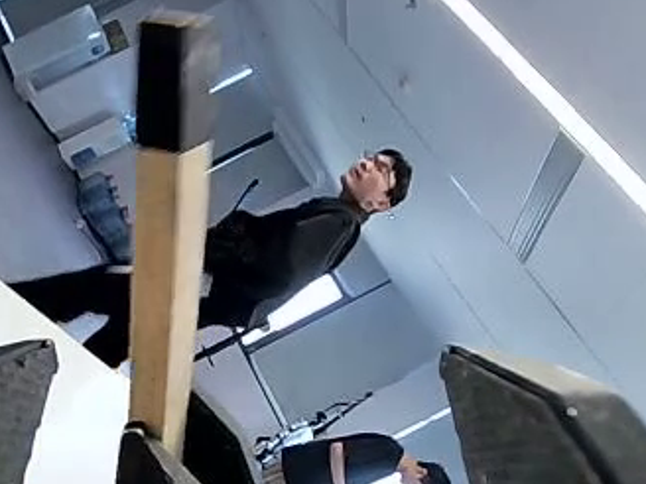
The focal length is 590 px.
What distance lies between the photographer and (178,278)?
0.436 feet

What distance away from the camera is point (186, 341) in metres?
0.141

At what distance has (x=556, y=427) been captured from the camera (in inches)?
2.60

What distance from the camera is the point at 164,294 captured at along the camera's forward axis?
134 mm

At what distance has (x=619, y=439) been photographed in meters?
0.063

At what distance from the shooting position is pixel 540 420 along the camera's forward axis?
0.227ft

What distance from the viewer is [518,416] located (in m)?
0.074

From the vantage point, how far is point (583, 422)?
0.214 ft

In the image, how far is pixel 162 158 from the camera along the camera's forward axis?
0.126 metres
